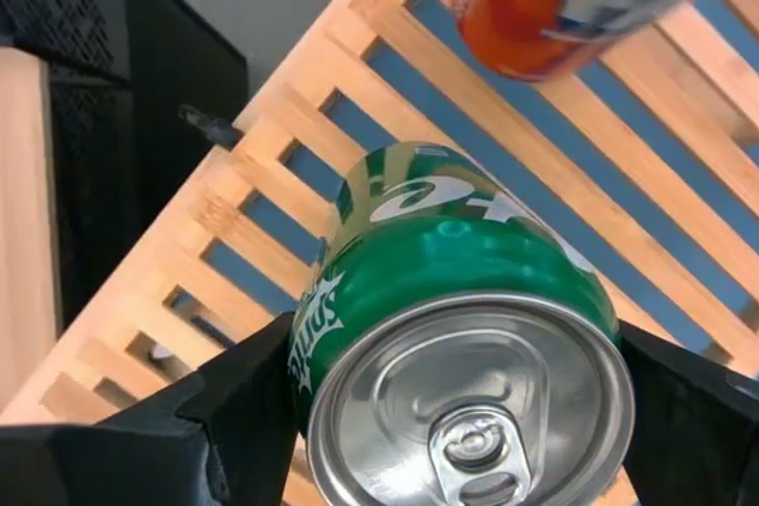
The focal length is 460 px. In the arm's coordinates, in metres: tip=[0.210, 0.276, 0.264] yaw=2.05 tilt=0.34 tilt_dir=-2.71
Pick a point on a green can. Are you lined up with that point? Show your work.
Green can: pixel (460, 350)
Where the gripper would land: (449, 337)
Error right in the image: about -0.001 m
Error up in the image: about 0.004 m
Image right, in the arm's axes = (cos(yaw), sin(yaw)) = (cos(2.05), sin(2.05)) = (-0.461, 0.887)
Image up, in the arm's axes = (-sin(yaw), cos(yaw)) = (-0.887, -0.461)
Move = error right * image right + error up * image up = -0.001 * (-0.461, 0.887) + 0.004 * (-0.887, -0.461) = (-0.003, -0.003) m
Goal = tip + move = (0.210, 0.276) + (-0.003, -0.003) = (0.207, 0.273) m
Distance to move = sqrt((-0.003)^2 + (-0.003)^2) = 0.004 m
Lined up (within 0.02 m)? 0.004 < 0.02, so yes
